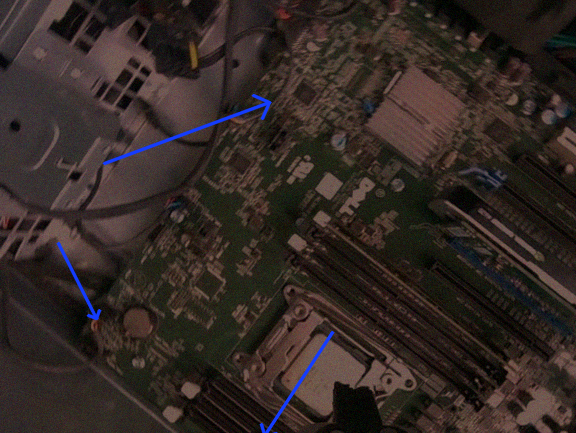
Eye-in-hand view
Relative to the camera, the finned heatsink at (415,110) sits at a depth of 10 in.
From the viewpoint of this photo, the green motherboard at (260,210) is 11 in away.
